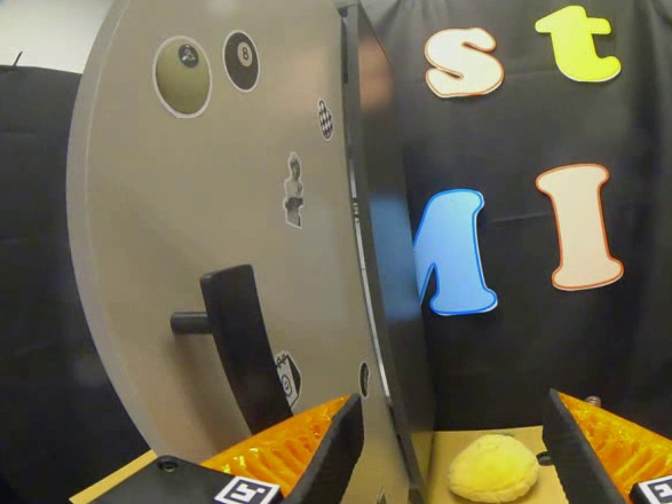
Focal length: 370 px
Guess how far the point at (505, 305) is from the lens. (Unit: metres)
About 0.752 metres

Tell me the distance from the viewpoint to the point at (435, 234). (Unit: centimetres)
About 80.3 centimetres

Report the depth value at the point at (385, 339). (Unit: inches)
About 18.9 inches

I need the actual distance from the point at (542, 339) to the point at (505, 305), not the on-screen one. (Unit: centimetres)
About 12.6 centimetres

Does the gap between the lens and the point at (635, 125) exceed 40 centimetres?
Yes

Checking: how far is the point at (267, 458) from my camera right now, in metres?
About 0.102 metres

